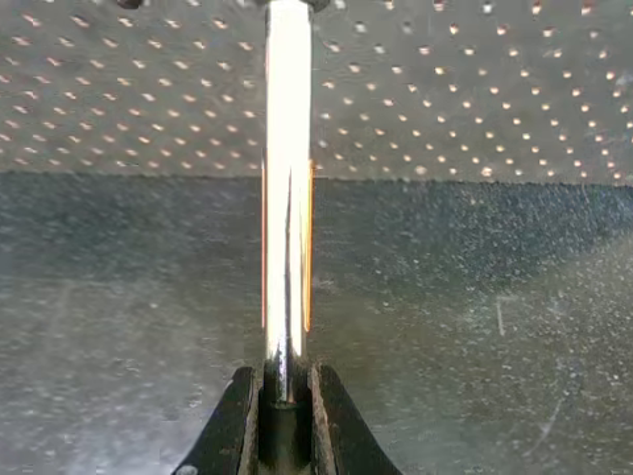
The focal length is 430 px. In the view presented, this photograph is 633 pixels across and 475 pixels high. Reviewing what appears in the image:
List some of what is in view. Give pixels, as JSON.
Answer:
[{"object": "shiny metal shaft", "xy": [286, 172]}]

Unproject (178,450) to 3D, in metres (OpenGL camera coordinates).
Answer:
(-0.083, -0.129, -0.253)

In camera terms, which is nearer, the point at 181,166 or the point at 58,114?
the point at 58,114

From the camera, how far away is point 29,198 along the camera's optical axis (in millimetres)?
322

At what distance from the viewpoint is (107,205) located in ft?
1.06

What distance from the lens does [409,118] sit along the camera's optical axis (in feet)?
0.98

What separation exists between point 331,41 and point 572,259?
23.9 centimetres

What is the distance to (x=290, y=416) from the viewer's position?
89mm

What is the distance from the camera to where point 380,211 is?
0.34 m

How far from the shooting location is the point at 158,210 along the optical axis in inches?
12.82

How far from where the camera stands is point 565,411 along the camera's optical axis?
283 millimetres

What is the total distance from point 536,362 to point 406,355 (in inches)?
3.39

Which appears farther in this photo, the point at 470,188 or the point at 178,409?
the point at 470,188

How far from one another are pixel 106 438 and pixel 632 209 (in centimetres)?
41.9

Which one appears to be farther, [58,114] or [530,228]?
[530,228]

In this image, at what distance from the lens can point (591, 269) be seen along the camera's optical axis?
332 millimetres

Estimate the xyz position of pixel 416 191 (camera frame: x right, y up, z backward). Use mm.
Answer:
(78, 36, -352)

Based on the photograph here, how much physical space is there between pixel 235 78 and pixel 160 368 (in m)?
0.19
